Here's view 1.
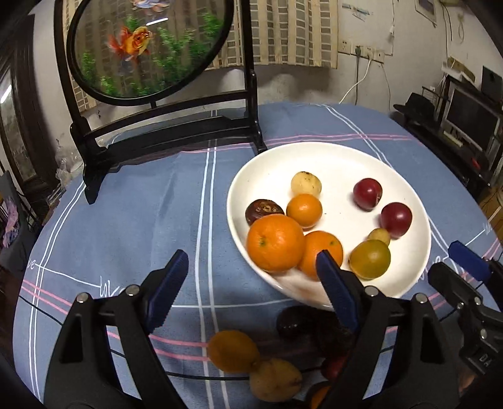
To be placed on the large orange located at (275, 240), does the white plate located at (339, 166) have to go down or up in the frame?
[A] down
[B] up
A
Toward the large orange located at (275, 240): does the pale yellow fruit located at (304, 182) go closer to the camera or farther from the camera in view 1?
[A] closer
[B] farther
A
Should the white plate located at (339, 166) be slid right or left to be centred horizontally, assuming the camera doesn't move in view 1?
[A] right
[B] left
B
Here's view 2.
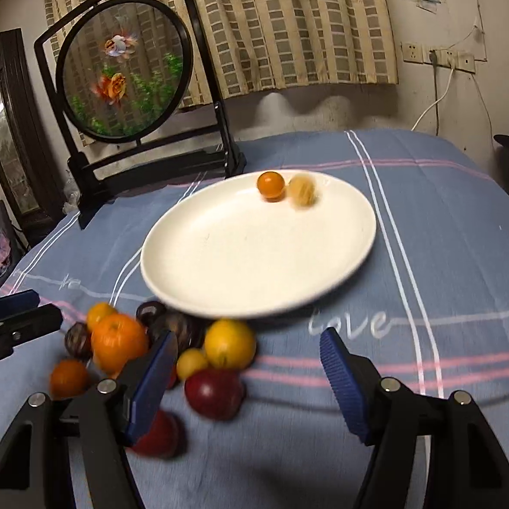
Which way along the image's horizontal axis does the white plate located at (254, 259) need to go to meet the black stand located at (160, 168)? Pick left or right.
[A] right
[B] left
B
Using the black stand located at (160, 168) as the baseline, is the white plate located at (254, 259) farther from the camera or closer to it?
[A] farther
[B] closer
B
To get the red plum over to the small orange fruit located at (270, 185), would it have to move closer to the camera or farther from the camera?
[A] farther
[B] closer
A
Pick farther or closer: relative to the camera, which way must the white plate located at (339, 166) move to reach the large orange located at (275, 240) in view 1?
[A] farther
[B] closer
B
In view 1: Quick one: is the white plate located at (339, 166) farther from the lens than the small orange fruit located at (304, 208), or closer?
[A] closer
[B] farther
B
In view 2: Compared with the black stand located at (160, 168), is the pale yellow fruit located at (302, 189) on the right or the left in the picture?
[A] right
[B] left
A
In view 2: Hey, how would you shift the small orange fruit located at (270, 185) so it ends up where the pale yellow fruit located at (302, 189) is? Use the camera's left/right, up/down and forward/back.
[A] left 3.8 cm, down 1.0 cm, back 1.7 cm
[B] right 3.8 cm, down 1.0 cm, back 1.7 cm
B
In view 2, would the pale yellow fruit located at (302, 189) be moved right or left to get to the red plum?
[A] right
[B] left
B
